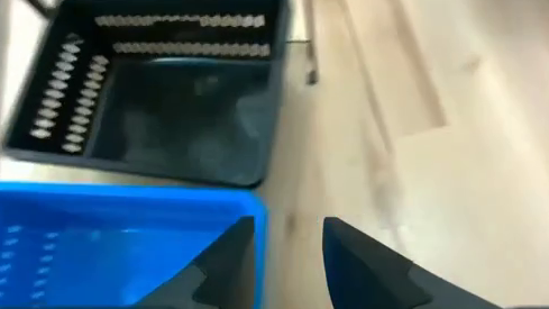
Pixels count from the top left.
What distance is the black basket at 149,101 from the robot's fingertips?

20.7 centimetres.

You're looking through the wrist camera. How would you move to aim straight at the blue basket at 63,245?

Left 14.5 centimetres and down 8.1 centimetres.

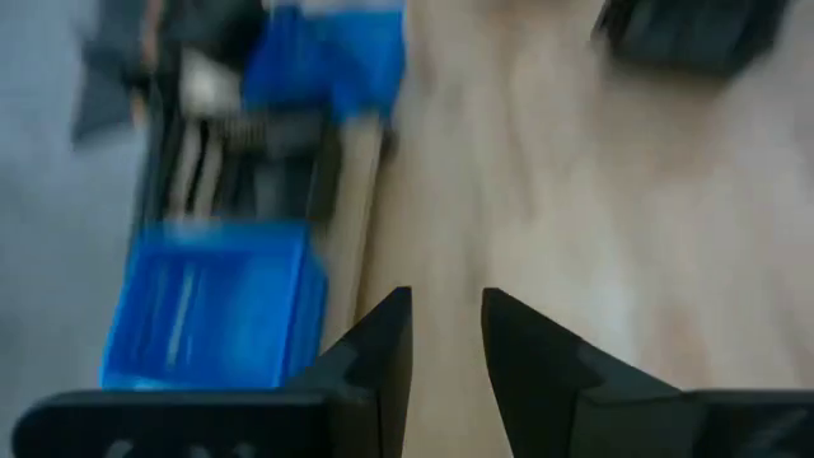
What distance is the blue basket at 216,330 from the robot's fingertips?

30.6 centimetres.

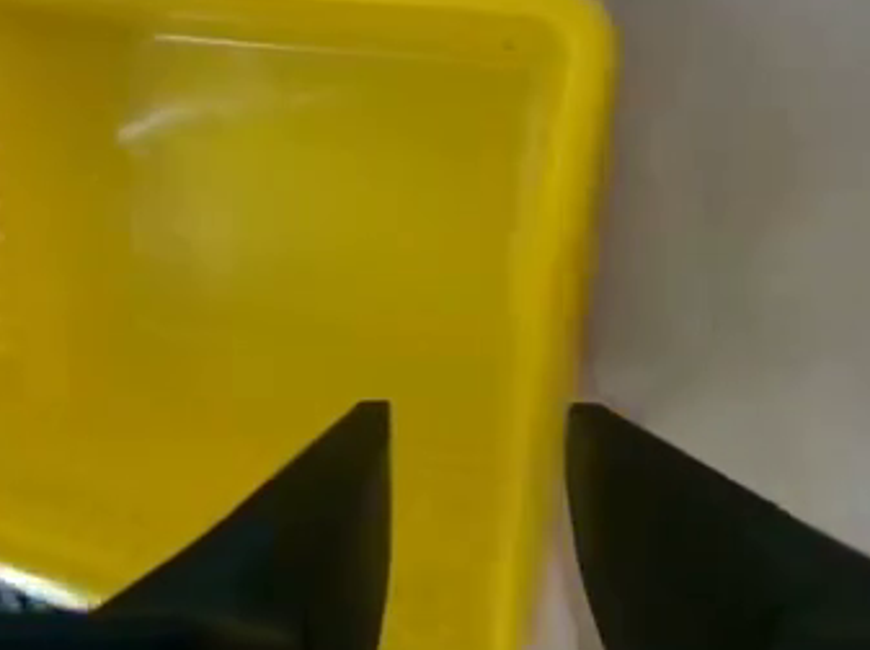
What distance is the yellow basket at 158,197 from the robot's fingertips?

17.8 centimetres.

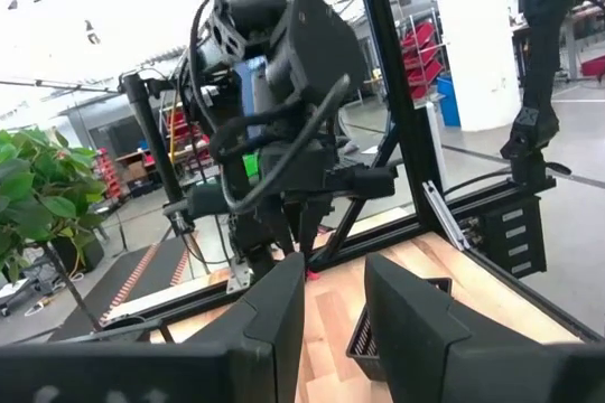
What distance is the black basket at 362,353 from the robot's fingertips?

39.5 centimetres.

